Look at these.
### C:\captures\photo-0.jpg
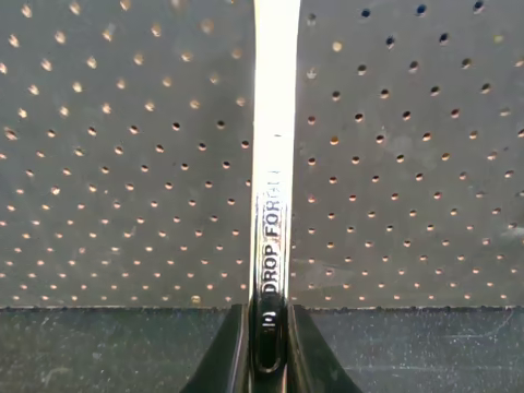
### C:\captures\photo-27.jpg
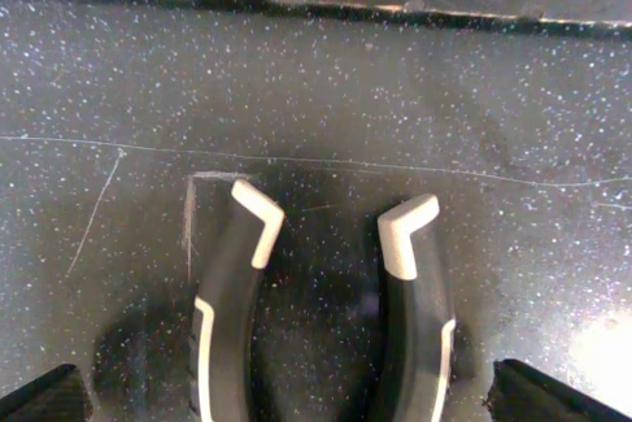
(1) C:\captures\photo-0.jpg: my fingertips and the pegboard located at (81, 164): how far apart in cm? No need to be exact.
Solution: 18 cm
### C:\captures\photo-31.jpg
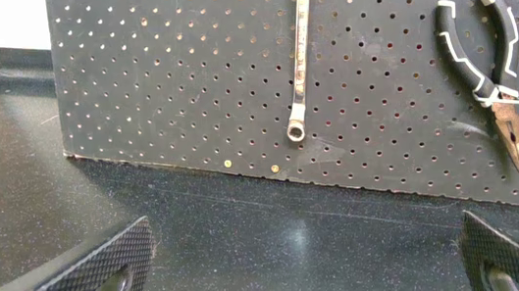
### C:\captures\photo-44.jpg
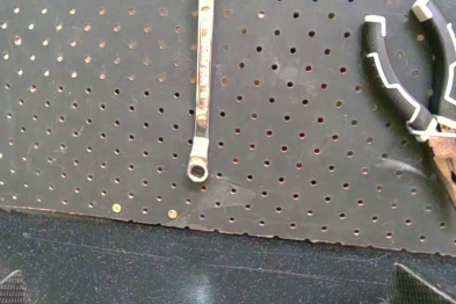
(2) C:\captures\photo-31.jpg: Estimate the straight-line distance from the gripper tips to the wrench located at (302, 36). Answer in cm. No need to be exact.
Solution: 22 cm
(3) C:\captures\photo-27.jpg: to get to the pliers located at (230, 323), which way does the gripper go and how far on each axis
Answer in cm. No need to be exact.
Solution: Left by 1 cm, up by 2 cm, back by 0 cm
